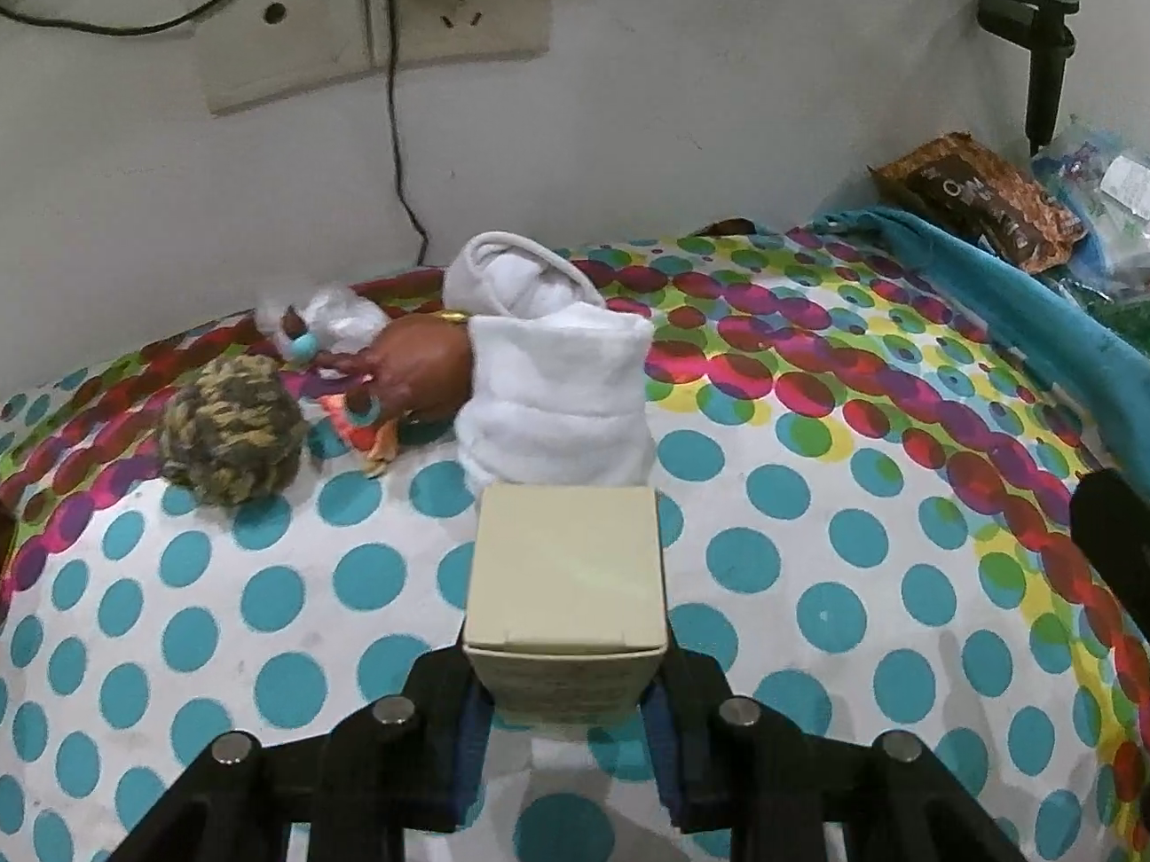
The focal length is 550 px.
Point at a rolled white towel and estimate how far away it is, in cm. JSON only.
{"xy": [557, 399], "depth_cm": 13.8}
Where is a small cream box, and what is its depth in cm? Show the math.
Position in the image: (566, 585)
Opposite edges: (466, 602), (665, 606)
Span in the image = sqrt((665 - 466)**2 + (606 - 602)**2) = 199 px
True span ~ 2.9 cm
Distance = focal length * true span / span in the image = 550 * 2.9 / 199 = 8.0 cm
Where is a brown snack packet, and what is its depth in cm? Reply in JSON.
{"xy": [988, 199], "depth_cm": 24.2}
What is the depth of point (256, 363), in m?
0.162
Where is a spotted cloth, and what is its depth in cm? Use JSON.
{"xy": [841, 559], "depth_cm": 16.1}
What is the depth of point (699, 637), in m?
0.146
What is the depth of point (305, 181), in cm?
22.7
